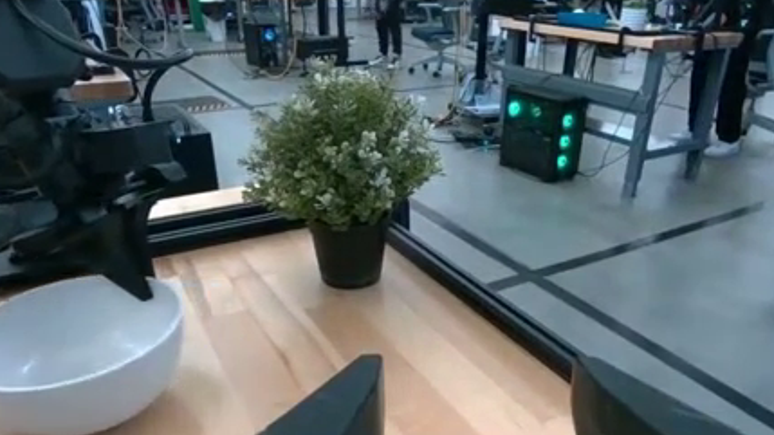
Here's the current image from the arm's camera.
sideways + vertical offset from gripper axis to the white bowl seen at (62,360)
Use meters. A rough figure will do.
0.28 m to the left, 0.15 m down
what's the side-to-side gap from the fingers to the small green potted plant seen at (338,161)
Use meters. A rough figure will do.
0.08 m to the left
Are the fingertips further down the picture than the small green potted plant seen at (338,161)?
yes
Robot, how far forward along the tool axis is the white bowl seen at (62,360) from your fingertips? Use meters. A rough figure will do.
0.31 m
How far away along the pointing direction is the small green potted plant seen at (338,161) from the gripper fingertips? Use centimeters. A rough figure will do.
43 cm
